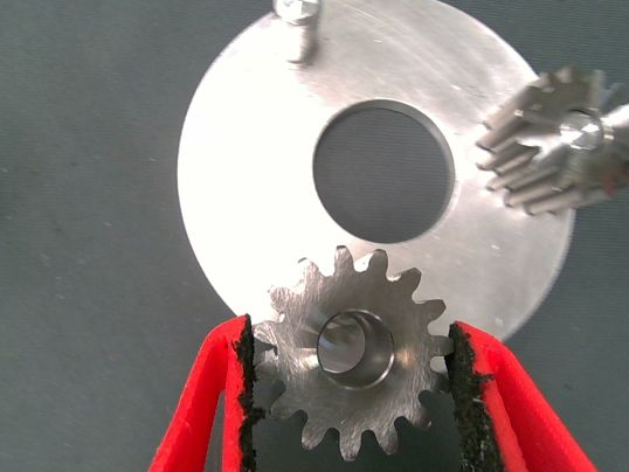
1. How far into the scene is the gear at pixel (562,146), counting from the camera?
Somewhere near 13.1 cm.
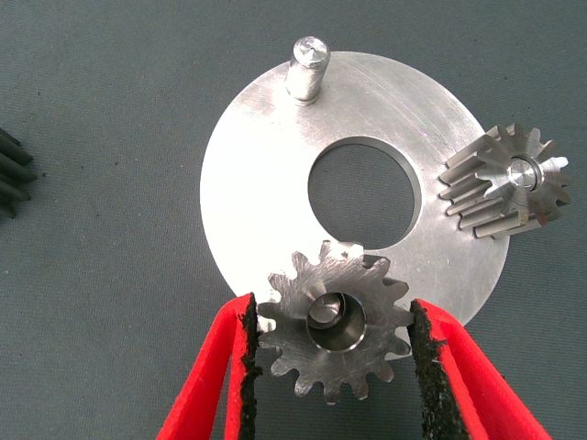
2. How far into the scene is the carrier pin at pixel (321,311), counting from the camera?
Somewhere near 9.2 cm.
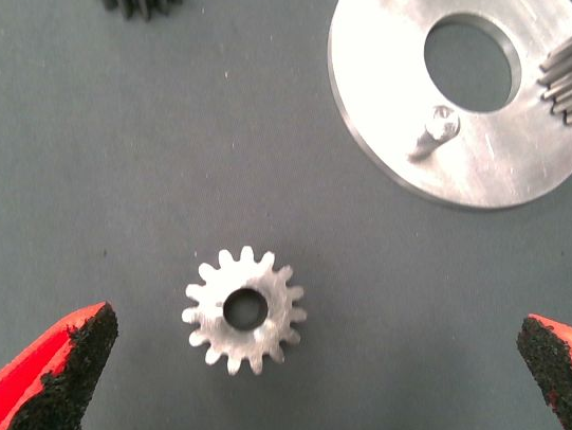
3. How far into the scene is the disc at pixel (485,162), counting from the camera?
Somewhere near 18.1 cm.
